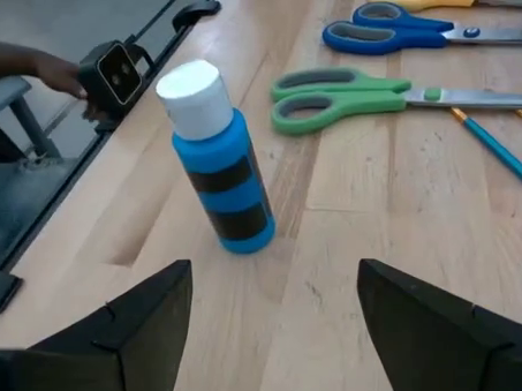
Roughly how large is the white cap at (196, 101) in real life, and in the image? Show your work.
True size ≈ 3.3 cm
Edge pixels: (179, 65), (212, 135)
Size in pixels = √((212 − 179)² + (135 − 65)²) = 77 px
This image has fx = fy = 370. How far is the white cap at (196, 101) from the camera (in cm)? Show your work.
Distance = focal length × true size ÷ size in pixels = 370 × 3.3 ÷ 77 = 15.9 cm
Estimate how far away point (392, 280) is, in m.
0.088
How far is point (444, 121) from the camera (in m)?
0.241
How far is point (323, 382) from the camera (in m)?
0.158
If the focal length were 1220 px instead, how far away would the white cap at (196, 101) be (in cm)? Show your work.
Distance = focal length × true size ÷ size in pixels = 1220 × 3.3 ÷ 77 = 52.3 cm
